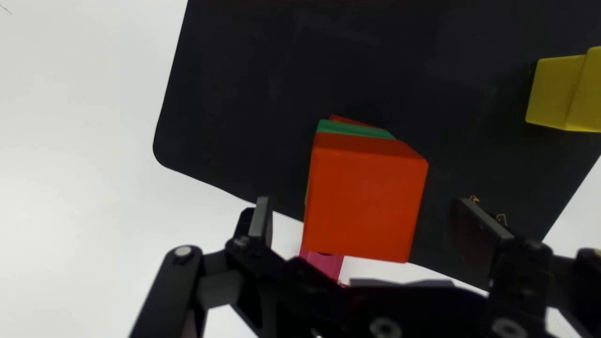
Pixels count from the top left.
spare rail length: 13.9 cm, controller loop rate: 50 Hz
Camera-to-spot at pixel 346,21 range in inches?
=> The spot at pixel 346,21 sits 10.4 inches from the camera.
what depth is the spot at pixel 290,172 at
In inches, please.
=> From where the picture was taken, the spot at pixel 290,172 is about 11.9 inches away.
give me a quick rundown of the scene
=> A black gripper is at the bottom of the view, over a black mat on a white surface. An orange-red block sits near the middle with green and red edges showing behind it, and something pink is visible below it. There's also yellow at the right edge.
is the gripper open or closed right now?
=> It's open, with the fingers spread apart.
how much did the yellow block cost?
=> Can't tell the price of the yellow block from a photo.
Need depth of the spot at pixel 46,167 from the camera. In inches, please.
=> Measured from the camera, the spot at pixel 46,167 is 12.9 inches away.
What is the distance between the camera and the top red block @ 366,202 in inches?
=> The z-distance from the camera to the top red block @ 366,202 is 5.6 inches.
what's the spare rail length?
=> 13.9 cm
